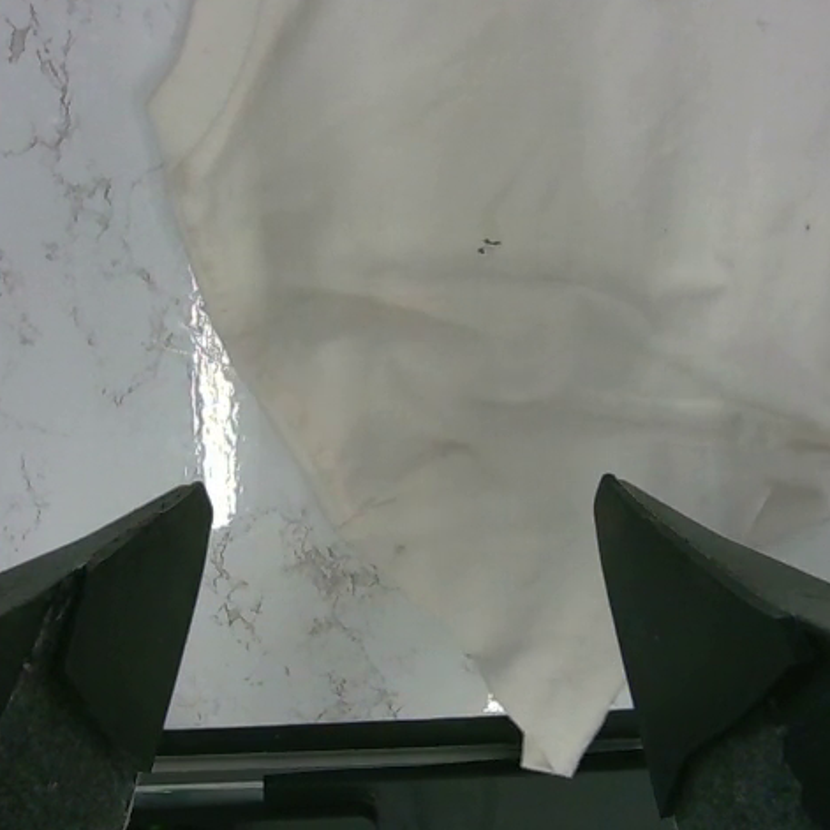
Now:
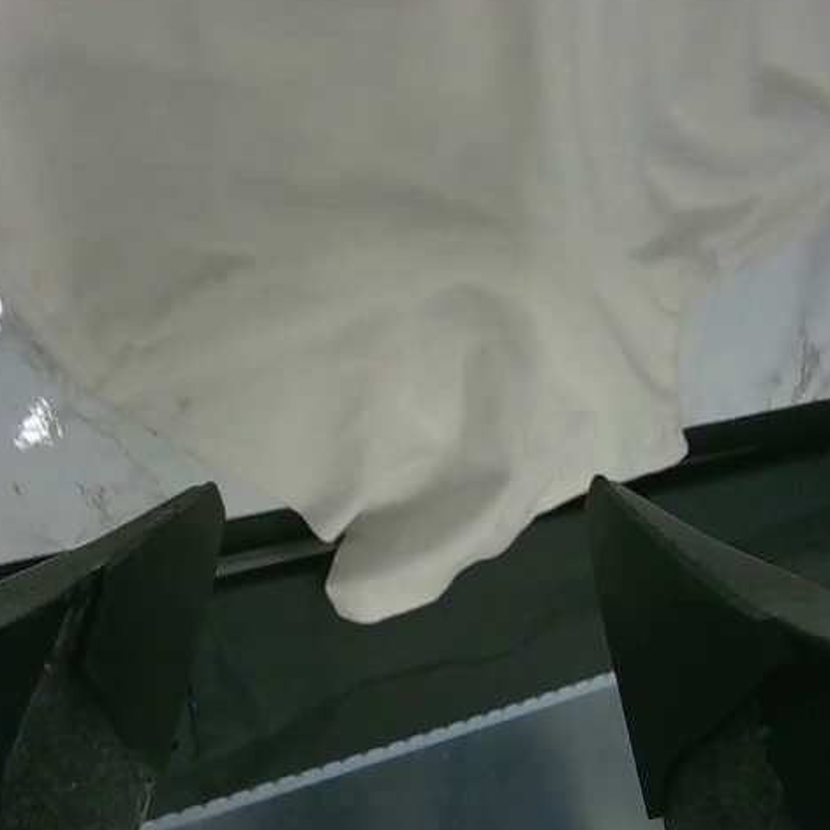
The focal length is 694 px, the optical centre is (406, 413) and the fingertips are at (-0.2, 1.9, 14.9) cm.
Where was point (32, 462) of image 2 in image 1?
[301, 653]
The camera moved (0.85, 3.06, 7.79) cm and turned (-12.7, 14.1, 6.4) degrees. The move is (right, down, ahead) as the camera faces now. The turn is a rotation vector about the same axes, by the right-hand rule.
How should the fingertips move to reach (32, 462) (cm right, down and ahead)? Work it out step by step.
Match in image 1: (301, 653)
Lens distortion: small
With the camera's turn undone = (301, 653) rotated by (12.7, -14.1, -6.4) degrees = (146, 520)
Disparity in x = 146 - 32 = 114 px
Pixels from centre = 146 - 406 = -260 px
Depth = (focal length × move right - pixels from centre × move ahead) / disparity = (694 × 0.85 - (-260) × 7.79) / 114 = (589.9 - (-2025.4)) / 114 = 2615.3 / 114 = 22.9 cm
Right of the camera = (x - centre x) × depth / focal length = (32 - 406) × 22.9 / 694 = -12.3 cm
Down from the camera = (y - centre y) × depth / focal length = (462 - 413) × 22.9 / 694 = 1.6 cm
Offset = (right, down, depth) - fingertips = (-12.3, 1.6, 22.9) - (-0.2, 1.9, 14.9) = (-12.1, -0.3, 8.0) cm
Would the fingertips close on that exact spot? no
